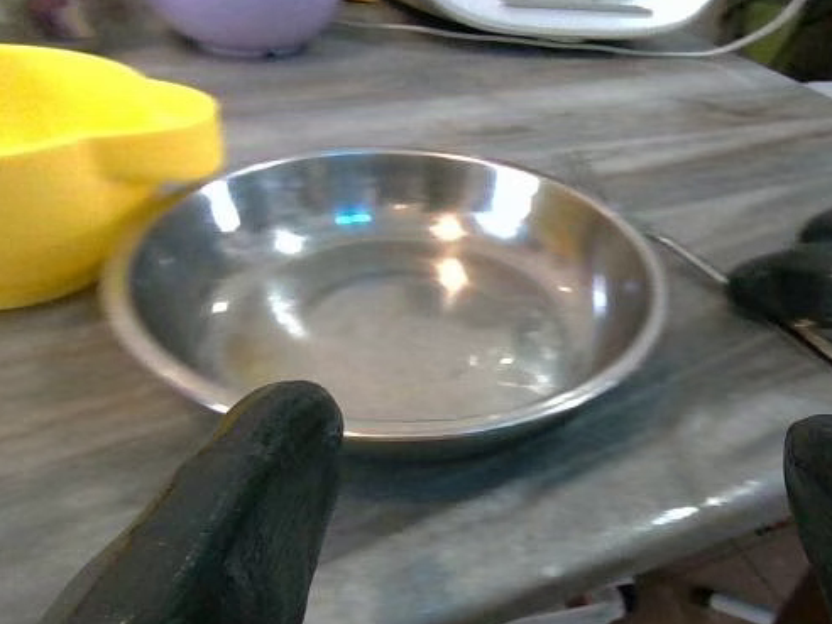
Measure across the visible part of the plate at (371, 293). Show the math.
Physical span ≈ 15.3 cm
Edge pixels: (120, 252), (658, 341)
Span in pixels = √((658 - 120)² + (341 - 252)²) = 545 px
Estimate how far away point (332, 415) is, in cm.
9.9
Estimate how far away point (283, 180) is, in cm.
24.2
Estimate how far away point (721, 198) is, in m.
0.34
